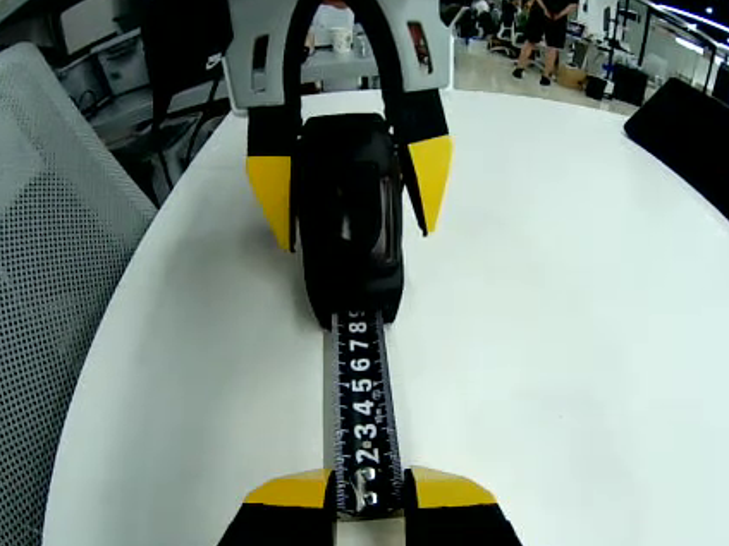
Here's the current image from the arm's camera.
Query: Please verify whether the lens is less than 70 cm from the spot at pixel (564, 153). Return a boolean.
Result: True
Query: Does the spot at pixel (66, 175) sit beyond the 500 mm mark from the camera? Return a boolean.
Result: False
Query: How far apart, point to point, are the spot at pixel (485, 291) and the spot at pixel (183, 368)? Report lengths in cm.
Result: 16.1
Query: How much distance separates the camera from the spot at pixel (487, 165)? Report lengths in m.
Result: 0.298
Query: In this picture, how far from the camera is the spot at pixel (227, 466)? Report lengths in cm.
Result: 12.3
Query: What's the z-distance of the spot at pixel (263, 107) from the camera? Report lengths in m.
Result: 0.142
